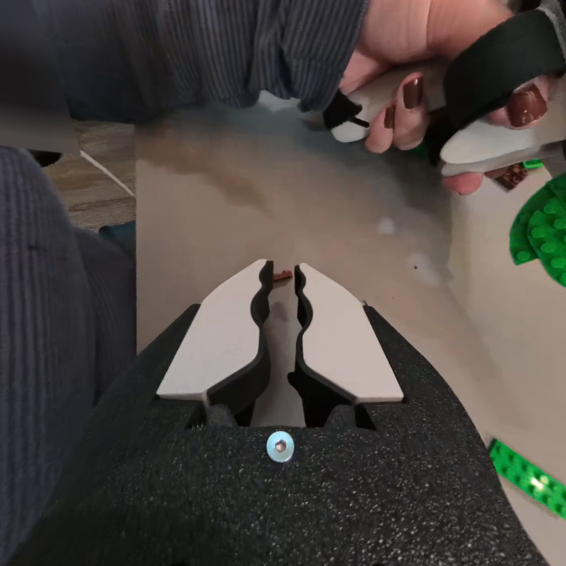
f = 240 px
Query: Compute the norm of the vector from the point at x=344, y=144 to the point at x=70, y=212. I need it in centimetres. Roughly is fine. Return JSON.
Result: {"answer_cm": 123}
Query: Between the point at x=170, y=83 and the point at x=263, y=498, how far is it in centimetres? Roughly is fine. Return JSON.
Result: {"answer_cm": 22}
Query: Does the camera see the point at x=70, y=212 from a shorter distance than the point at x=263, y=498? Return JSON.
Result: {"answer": false}
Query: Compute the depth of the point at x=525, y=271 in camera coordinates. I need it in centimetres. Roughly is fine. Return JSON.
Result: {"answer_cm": 16}
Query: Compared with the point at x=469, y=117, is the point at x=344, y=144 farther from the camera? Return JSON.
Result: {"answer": true}
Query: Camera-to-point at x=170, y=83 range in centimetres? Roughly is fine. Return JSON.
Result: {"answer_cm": 16}
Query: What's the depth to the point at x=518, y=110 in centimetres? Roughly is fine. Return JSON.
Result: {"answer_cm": 10}
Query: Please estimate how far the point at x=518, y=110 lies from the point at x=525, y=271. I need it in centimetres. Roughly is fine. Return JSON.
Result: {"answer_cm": 11}
